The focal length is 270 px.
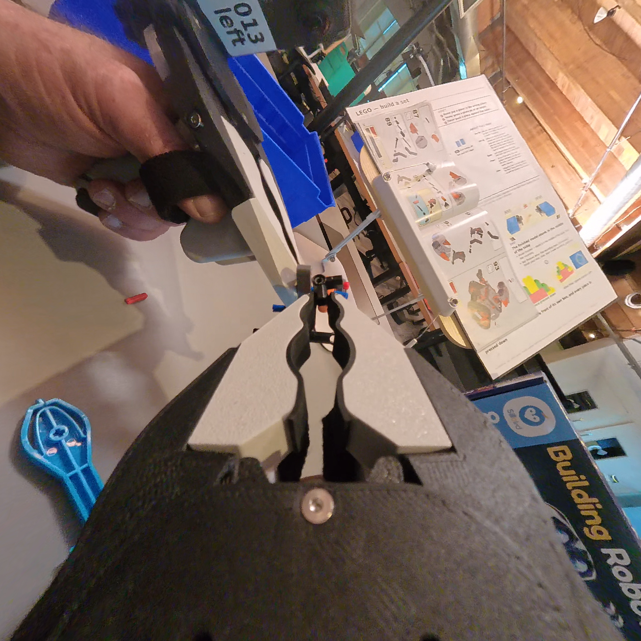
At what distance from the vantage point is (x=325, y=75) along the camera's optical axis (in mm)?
2518

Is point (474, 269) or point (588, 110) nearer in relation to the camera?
point (474, 269)

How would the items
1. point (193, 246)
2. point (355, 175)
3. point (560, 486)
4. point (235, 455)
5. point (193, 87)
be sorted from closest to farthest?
point (235, 455) < point (193, 87) < point (193, 246) < point (560, 486) < point (355, 175)

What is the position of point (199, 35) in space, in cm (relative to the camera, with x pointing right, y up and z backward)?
(-5.6, 13.1, -12.4)

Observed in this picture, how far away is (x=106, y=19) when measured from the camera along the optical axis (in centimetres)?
21.2

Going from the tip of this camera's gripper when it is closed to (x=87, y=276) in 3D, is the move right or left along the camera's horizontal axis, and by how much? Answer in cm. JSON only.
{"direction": "left", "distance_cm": 16.6}

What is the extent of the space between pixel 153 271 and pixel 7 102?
12.5 cm

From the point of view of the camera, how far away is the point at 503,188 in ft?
1.390

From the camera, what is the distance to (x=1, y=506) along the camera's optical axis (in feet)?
0.404

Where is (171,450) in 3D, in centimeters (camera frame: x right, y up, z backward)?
(-3.4, -3.0, -6.2)

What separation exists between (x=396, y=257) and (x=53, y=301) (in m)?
1.788

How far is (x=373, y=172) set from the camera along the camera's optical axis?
38.4 cm

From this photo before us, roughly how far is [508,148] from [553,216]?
0.438ft

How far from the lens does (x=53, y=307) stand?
16.9cm

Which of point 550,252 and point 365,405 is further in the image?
point 550,252

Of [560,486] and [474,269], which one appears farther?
[474,269]

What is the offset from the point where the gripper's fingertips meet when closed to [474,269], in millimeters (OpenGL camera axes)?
(216, 57, -226)

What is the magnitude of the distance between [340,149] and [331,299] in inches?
99.33

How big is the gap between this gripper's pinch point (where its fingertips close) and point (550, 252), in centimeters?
45.7

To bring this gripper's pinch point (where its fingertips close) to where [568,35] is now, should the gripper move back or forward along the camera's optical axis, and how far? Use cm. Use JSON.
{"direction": "forward", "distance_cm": 337.4}

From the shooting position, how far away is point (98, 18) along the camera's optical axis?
0.211 metres

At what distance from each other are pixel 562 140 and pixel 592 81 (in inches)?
44.63

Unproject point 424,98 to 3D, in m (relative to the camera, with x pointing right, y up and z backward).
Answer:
(0.165, 0.350, -0.424)

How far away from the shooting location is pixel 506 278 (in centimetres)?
39.2

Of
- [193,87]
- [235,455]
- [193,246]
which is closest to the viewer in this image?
[235,455]

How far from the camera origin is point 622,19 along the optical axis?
2907 millimetres

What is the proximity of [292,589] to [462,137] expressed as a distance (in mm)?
557
